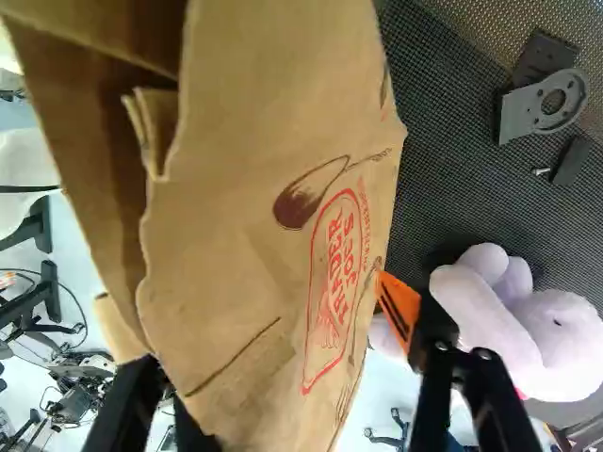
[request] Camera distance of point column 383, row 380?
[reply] 1591 millimetres
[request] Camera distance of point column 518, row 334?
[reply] 245 millimetres
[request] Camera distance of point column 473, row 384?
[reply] 105 millimetres
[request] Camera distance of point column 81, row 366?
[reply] 1660 millimetres
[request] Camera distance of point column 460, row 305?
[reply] 305 millimetres
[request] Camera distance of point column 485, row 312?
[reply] 274 millimetres
